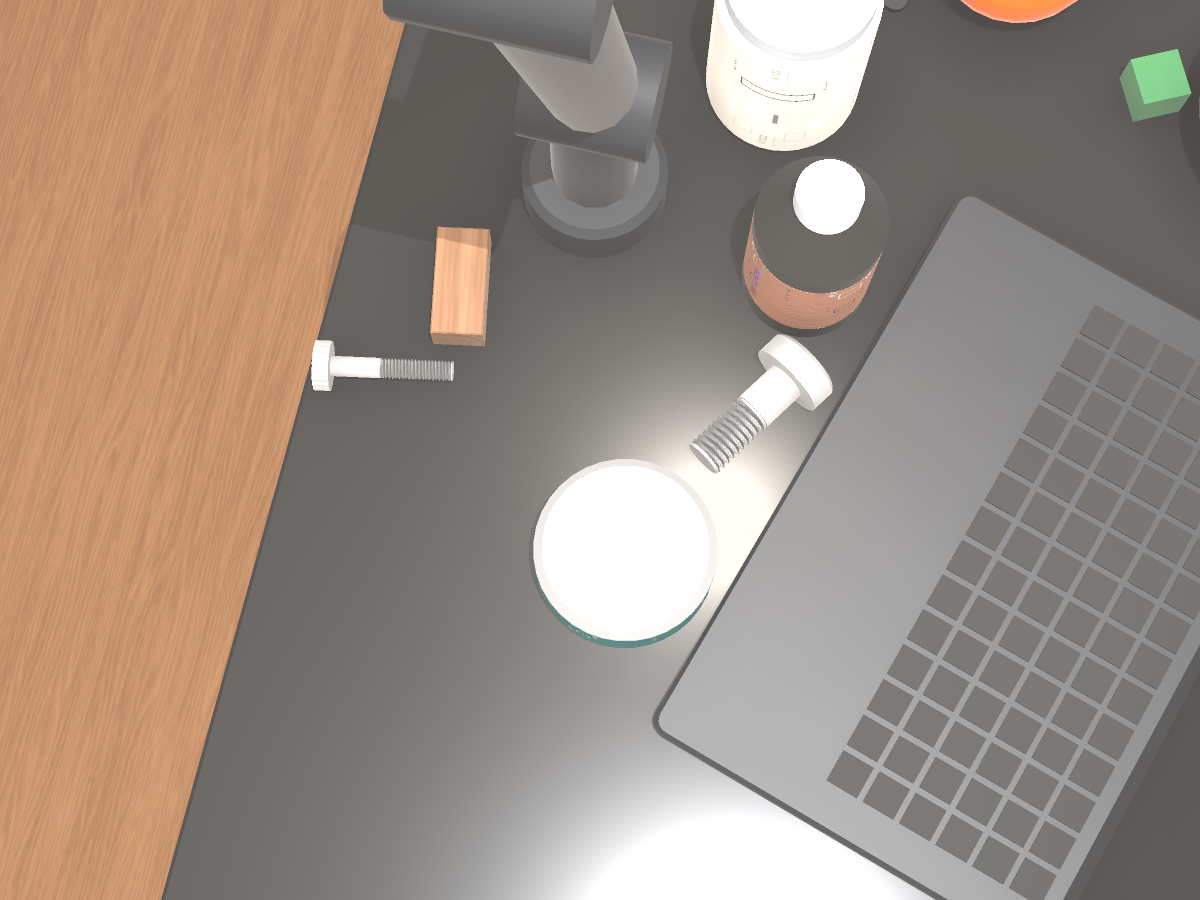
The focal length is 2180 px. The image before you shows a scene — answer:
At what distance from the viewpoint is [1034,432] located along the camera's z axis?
40.64 inches

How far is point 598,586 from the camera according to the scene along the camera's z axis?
0.99 m

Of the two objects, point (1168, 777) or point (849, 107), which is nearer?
point (1168, 777)

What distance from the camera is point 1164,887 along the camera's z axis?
94.3 cm

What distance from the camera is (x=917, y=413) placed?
1035mm

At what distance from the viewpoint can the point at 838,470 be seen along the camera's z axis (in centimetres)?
102.9

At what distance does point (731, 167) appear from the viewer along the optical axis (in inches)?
42.29

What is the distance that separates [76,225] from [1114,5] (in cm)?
96.2

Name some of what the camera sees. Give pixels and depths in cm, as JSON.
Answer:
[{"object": "laptop", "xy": [983, 590], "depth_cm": 101.7}, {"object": "block", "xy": [461, 286], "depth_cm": 103.9}]

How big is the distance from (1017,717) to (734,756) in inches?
5.19

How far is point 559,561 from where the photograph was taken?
1.00 m

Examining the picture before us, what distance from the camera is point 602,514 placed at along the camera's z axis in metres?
1.00

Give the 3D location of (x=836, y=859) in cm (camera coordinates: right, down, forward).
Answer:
(10.9, 18.9, 100.3)

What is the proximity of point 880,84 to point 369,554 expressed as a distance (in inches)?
13.53

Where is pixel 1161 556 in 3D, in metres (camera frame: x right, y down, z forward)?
(0.263, 0.050, 1.020)

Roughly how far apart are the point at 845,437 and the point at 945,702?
0.13m

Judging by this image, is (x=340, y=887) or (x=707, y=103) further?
(x=707, y=103)
